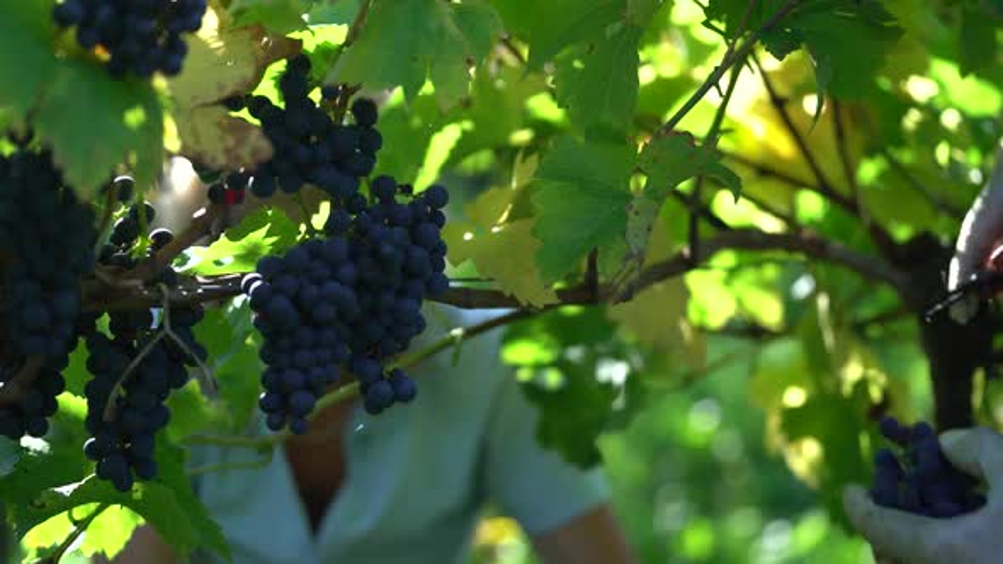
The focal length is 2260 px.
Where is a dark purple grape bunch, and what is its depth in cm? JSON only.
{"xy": [349, 299], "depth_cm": 124.0}
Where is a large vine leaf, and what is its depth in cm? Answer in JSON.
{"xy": [218, 82], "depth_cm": 122.8}
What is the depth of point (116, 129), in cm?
114.4
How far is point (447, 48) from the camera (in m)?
1.308
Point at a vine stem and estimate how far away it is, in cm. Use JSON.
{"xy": [713, 143], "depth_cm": 139.1}
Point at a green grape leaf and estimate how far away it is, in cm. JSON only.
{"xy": [566, 377], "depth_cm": 190.8}
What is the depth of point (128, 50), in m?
1.156
